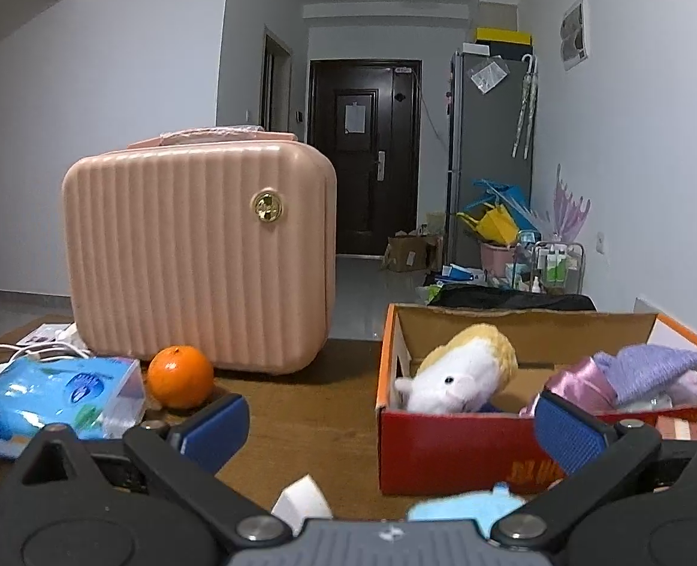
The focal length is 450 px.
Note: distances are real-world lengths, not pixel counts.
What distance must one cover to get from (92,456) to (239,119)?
10.112 ft

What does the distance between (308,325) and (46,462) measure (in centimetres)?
35.3

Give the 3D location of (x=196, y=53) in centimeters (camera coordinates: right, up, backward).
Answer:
(-96.2, 139.7, -238.2)

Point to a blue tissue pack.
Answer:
(56,396)

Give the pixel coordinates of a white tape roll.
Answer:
(302, 504)

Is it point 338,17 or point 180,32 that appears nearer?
point 180,32

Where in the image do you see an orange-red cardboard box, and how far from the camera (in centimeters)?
[455, 450], 26.2 centimeters

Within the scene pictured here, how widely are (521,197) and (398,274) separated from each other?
1.760 metres

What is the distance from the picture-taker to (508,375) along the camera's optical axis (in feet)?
1.106

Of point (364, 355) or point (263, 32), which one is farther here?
point (263, 32)

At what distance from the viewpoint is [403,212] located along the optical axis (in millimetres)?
4688

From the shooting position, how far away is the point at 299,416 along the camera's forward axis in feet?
1.262

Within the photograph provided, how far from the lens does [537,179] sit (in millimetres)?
2627

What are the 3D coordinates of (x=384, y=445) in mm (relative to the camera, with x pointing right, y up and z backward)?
(21, -102, -268)

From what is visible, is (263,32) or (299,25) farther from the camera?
(299,25)

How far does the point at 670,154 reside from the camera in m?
1.086

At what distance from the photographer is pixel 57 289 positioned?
289.2cm

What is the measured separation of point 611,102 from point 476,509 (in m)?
1.831

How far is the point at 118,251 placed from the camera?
1.391 feet

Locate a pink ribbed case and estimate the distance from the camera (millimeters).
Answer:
(197, 252), 416 millimeters

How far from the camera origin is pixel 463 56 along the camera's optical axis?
8.601 ft
